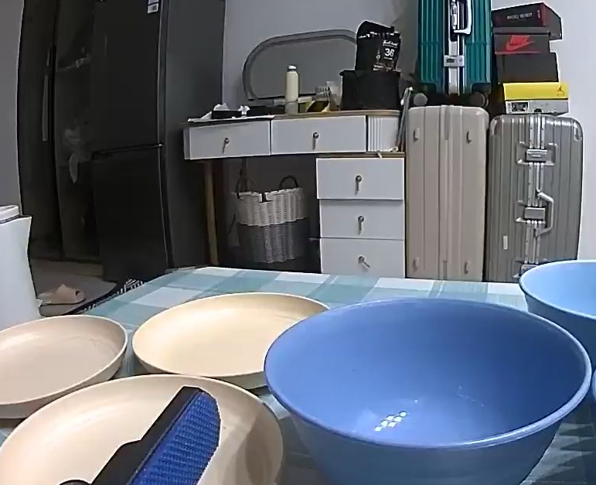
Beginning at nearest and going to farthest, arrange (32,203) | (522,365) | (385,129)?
1. (522,365)
2. (385,129)
3. (32,203)

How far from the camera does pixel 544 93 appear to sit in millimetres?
1549

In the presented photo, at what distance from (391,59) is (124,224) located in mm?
1477

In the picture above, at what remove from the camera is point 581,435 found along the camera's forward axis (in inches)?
10.03

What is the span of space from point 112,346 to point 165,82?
1.849 meters

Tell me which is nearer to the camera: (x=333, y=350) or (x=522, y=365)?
(x=522, y=365)

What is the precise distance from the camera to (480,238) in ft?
5.385

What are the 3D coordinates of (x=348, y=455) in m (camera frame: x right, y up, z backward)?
(0.017, -0.084, -0.174)

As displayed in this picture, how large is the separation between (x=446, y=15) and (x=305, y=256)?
3.790 ft

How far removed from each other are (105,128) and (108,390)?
2169 mm

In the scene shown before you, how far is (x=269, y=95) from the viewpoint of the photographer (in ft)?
7.572

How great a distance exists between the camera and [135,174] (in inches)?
85.46

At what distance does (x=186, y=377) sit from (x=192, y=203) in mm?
2025

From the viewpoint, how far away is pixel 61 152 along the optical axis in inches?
98.25

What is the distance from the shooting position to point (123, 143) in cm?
217.2

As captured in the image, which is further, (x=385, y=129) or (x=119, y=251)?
(x=119, y=251)

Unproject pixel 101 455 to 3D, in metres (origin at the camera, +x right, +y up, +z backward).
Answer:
(-0.139, -0.136, -0.275)

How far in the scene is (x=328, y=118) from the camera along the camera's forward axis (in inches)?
70.28

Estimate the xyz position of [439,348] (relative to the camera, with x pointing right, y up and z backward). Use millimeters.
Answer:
(91, -70, -294)

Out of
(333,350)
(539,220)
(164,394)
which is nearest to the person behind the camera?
(333,350)

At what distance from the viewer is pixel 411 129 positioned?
1659mm

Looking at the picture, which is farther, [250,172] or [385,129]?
[250,172]

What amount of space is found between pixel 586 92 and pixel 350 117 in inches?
43.42
